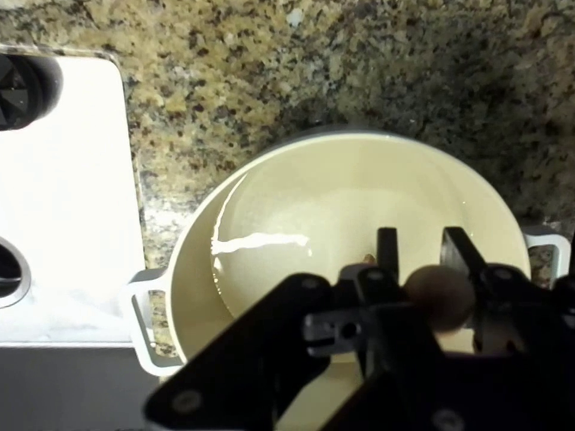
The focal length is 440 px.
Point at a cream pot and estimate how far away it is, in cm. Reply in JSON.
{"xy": [290, 217], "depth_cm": 37.3}
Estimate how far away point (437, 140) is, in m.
0.367
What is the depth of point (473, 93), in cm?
35.5
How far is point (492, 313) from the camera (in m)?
0.108
